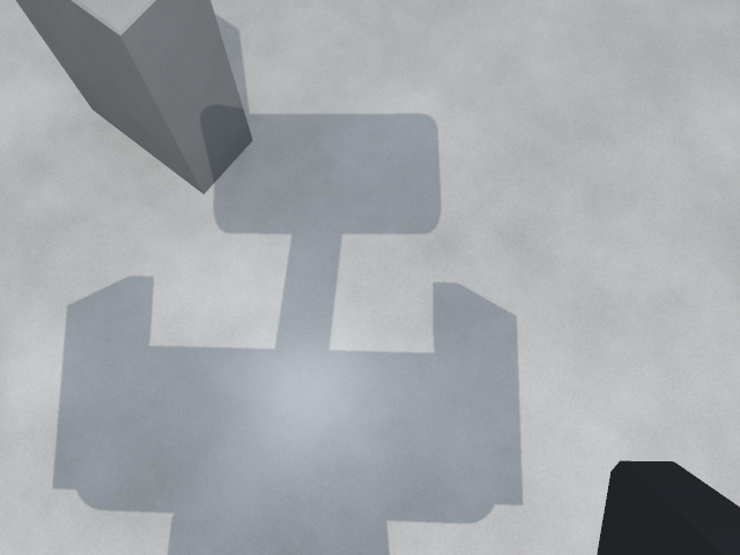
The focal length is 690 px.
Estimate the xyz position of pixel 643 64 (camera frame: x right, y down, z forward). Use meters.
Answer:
(0.108, -0.085, 0.280)

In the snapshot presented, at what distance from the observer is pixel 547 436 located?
236 millimetres

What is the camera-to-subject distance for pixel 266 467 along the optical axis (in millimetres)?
231

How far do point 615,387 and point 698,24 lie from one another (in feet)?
0.51

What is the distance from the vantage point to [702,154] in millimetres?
268

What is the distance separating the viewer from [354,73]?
0.908ft

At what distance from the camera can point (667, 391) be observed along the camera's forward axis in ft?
0.79

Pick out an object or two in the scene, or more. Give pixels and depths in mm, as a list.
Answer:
- box (153, 76): 188 mm

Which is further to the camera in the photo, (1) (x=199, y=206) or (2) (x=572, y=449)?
(1) (x=199, y=206)

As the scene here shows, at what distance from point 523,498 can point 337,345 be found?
80 millimetres

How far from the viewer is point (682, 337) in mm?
247

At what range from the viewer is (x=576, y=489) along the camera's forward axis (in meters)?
0.23

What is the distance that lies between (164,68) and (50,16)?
0.133 ft

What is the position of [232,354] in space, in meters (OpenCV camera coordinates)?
(-0.049, 0.028, 0.242)

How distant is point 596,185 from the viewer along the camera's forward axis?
26.4 centimetres

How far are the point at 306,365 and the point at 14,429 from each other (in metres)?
0.10
